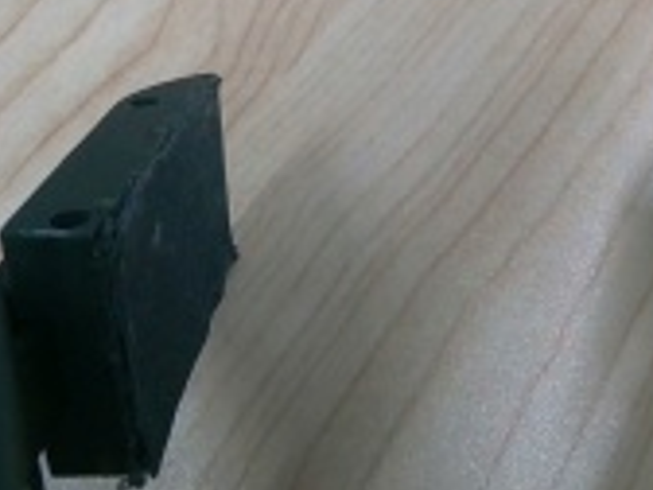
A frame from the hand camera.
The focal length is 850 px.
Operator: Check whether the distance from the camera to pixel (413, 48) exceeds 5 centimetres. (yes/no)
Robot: Yes
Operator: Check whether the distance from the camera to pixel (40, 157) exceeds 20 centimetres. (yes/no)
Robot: No
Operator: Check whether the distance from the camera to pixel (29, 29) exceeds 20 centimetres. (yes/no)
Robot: No
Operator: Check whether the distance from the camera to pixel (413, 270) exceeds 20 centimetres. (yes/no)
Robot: No
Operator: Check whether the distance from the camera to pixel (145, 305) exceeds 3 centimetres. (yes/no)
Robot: Yes
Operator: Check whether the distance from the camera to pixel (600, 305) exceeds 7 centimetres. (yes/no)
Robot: Yes
